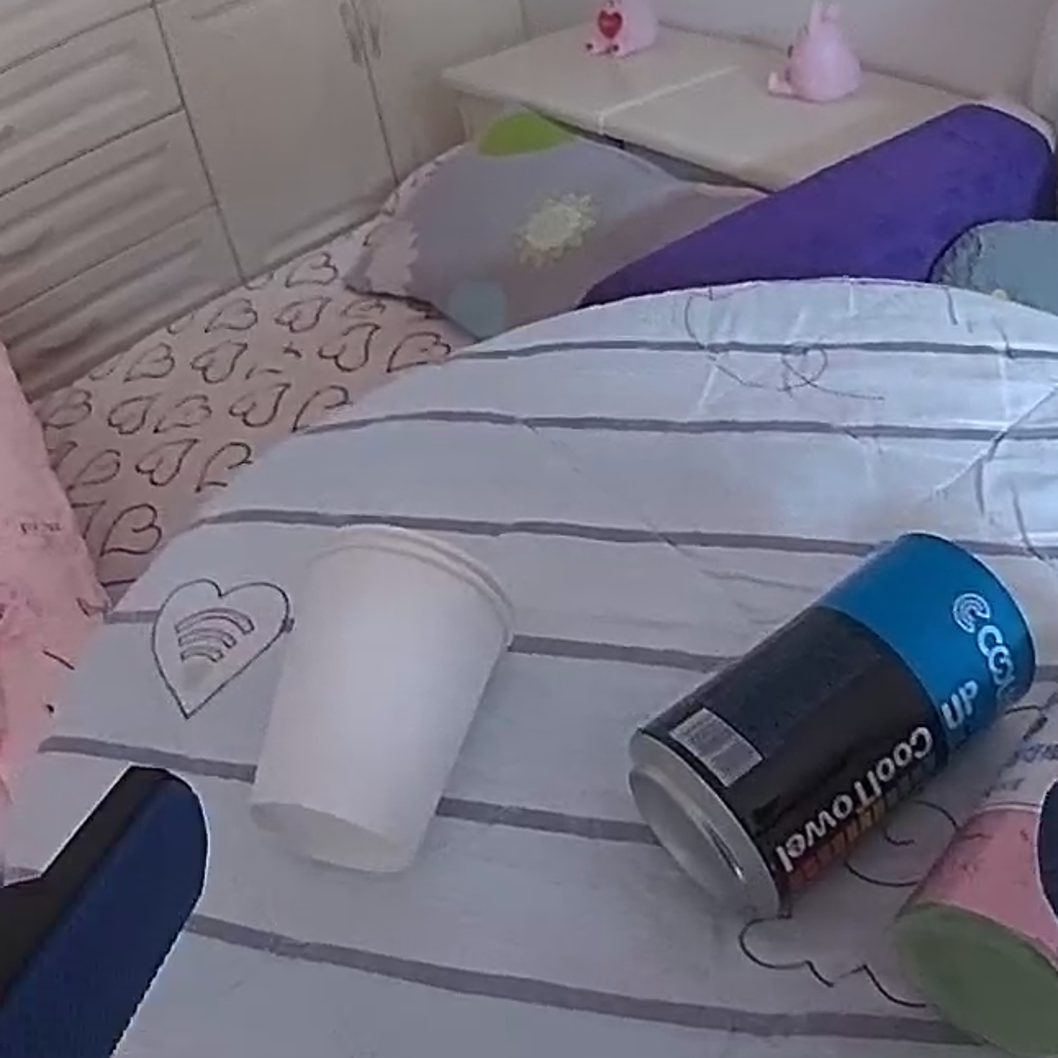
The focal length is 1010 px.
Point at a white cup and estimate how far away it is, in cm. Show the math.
Position in the image: (405, 621)
Edges: (285, 659), (464, 737)
Apparent size = sqrt((464 - 285)**2 + (737 - 659)**2) = 195 px
Actual size ~ 6.1 cm
Distance = focal length * actual size / apparent size = 1010 * 6.1 / 195 = 31.6 cm
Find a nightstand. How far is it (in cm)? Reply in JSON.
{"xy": [687, 103], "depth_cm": 143.3}
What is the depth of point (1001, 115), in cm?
100.9
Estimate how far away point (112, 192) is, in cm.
173.1
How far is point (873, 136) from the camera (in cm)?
125.6
